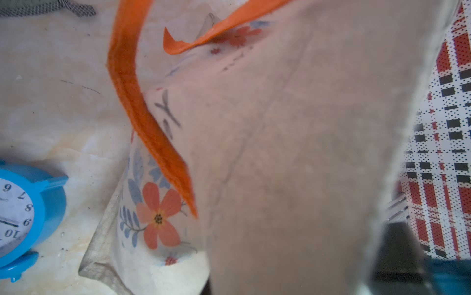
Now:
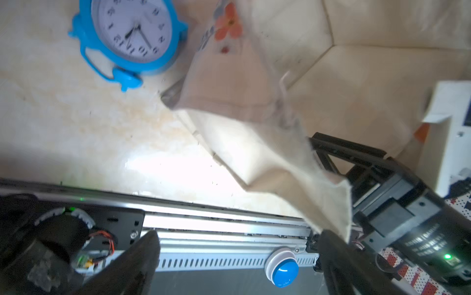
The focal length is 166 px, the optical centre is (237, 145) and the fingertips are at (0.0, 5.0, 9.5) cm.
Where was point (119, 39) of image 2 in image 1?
out of view
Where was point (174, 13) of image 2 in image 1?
[20, 181]
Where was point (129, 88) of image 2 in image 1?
[23, 272]
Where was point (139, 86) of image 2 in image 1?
[35, 260]
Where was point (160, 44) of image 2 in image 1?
[29, 213]
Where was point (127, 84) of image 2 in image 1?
[19, 271]
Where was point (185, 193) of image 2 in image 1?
out of view
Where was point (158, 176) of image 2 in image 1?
out of view
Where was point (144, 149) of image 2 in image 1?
out of view
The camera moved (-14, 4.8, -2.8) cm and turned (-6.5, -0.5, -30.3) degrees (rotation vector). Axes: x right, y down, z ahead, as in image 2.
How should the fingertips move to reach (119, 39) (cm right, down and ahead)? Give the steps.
Same point in image 1: out of view, so can't triangulate
Depth by eye ≈ 21.3 cm
Right of the camera ≈ -15.4 cm
Down from the camera ≈ -12.7 cm
Offset = (right, down, depth) - fingertips = (-15.4, -12.7, 21.3) - (0.0, 5.0, 9.5) = (-15.4, -17.7, 11.8) cm
Between the fingers? no
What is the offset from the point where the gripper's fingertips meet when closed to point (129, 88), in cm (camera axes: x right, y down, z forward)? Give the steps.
Same point in image 1: (23, 272)
Lens distortion: small
Corrected for the turn = (23, 272) rotated by (6.5, 0.5, 30.3) degrees = (6, 129)
Shift in x = 6 - 129 = -123 px
Pixels from centre = 6 - 237 = -231 px
Depth = (focal length × move right - pixels from centre × move ahead) / shift = (166 × (-14) - (-231) × (-2.8)) / (-123) = (-2324 - 646.8) / (-123) = -2970.8 / (-123) = 24.2 cm
Right of the camera ≈ -16.0 cm
Down from the camera ≈ -7.7 cm
Offset = (right, down, depth) - fingertips = (-16.0, -7.7, 24.2) - (0.0, 5.0, 9.5) = (-16.0, -12.7, 14.7) cm
Between the fingers? no
